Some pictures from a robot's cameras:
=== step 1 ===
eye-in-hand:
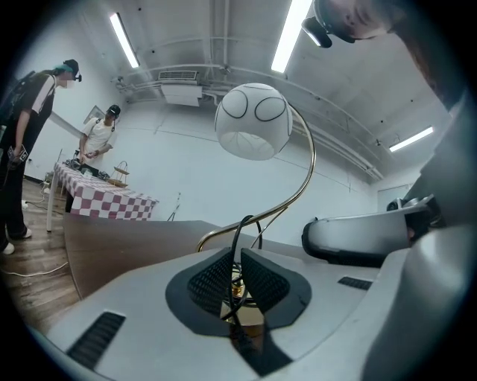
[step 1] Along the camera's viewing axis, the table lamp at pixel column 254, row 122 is 13 centimetres out.
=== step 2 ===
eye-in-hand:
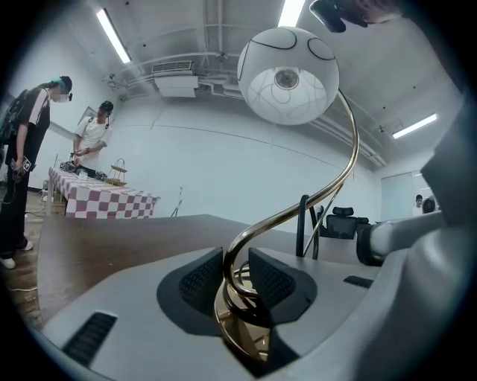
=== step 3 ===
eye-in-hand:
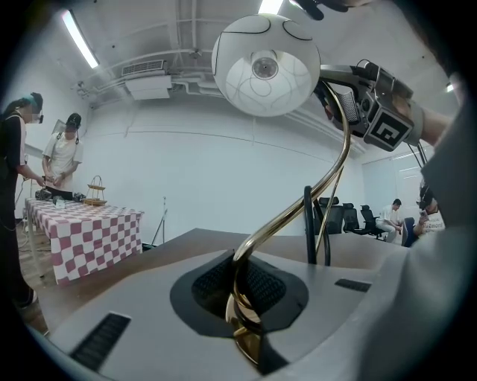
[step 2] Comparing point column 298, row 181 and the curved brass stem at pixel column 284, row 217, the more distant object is point column 298, row 181.
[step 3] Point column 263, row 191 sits 202 centimetres from the camera.
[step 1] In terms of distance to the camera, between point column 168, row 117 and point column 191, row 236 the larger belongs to point column 168, row 117.
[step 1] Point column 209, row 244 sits 41 centimetres from the camera.
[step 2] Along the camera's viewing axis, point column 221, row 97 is 208 centimetres out.
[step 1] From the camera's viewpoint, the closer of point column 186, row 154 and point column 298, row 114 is point column 298, row 114.
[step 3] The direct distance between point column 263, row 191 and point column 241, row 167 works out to 61 centimetres.
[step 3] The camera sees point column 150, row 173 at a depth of 163 centimetres.
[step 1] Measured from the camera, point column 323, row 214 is 210 centimetres away.
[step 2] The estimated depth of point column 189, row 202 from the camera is 184 centimetres.
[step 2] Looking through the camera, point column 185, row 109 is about 199 centimetres away.
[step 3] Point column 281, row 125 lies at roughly 222 centimetres from the camera.
